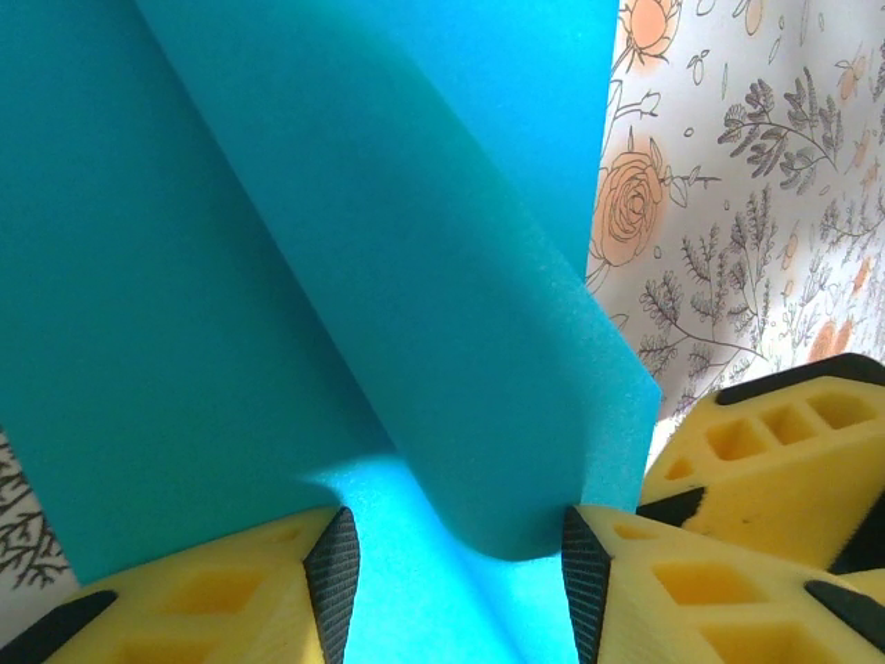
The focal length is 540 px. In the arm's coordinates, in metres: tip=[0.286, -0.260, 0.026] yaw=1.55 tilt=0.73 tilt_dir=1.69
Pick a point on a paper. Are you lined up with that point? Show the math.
Paper: at (277, 208)
Where the gripper would land, going straight down: (457, 530)
Offset right in the picture ≈ -0.021 m
Offset up in the picture ≈ 0.058 m
Picture right, in the arm's axes = (cos(yaw), sin(yaw)) = (cos(1.55), sin(1.55)) = (0.021, 1.000)
Picture up, in the arm's axes = (-sin(yaw), cos(yaw)) = (-1.000, 0.021)
Move = offset right × picture right + offset up × picture up = -0.021 × (0.021, 1.000) + 0.058 × (-1.000, 0.021) = (-0.058, -0.020) m
Target = tip + move = (0.286, -0.260) + (-0.058, -0.020) = (0.228, -0.280) m
Distance to move = √((-0.058)² + (-0.020)²) = 0.061 m
Lined up (within 0.02 m)? 0.061 ≥ 0.02, so no
